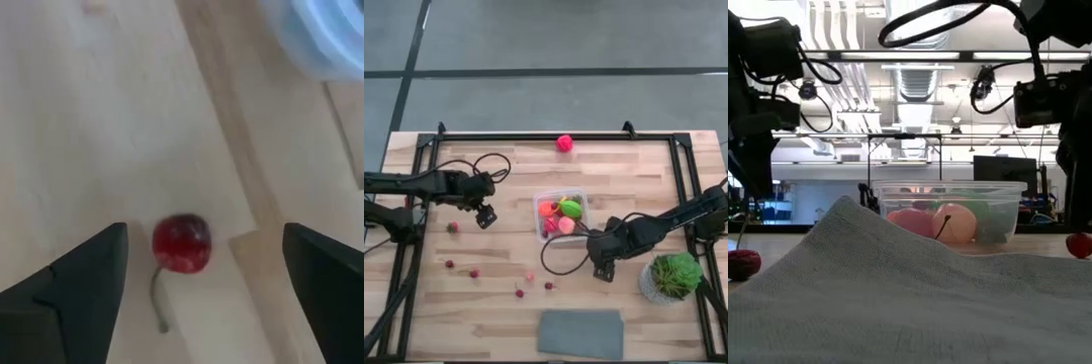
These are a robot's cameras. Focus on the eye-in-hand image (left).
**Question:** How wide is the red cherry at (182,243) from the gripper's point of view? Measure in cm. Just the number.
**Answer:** 2.3

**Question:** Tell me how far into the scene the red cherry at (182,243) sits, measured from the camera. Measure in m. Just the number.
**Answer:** 0.124

